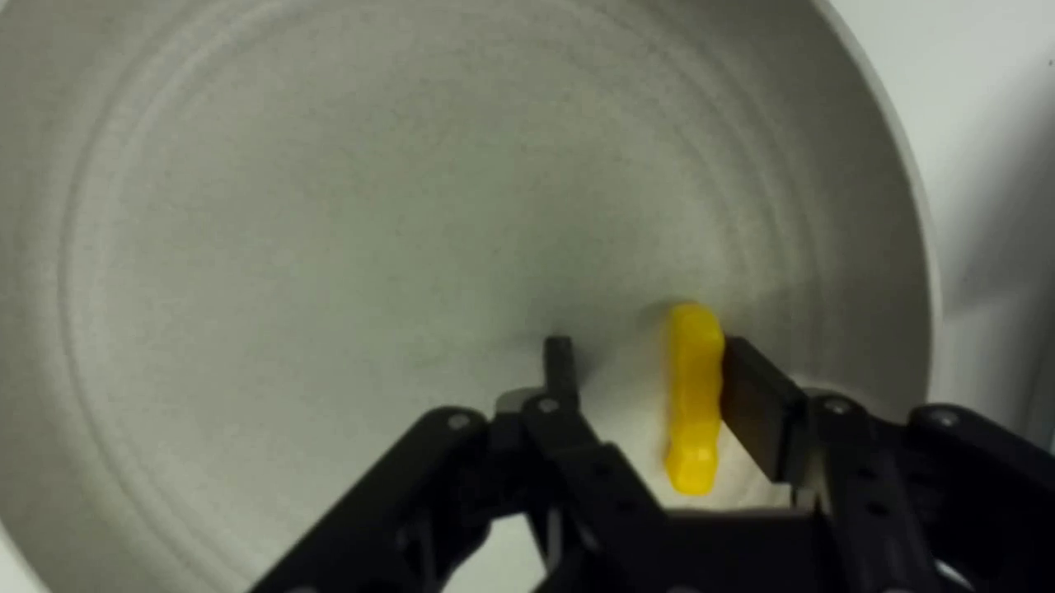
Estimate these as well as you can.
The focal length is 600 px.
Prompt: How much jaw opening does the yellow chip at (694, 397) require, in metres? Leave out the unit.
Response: 0.014

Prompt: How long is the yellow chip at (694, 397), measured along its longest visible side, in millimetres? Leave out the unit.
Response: 55

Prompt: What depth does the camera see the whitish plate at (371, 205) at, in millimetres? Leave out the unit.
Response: 171

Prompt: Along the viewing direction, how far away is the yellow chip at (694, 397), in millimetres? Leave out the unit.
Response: 164

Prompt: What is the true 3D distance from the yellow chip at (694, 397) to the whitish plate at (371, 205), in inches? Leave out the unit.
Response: 4.1

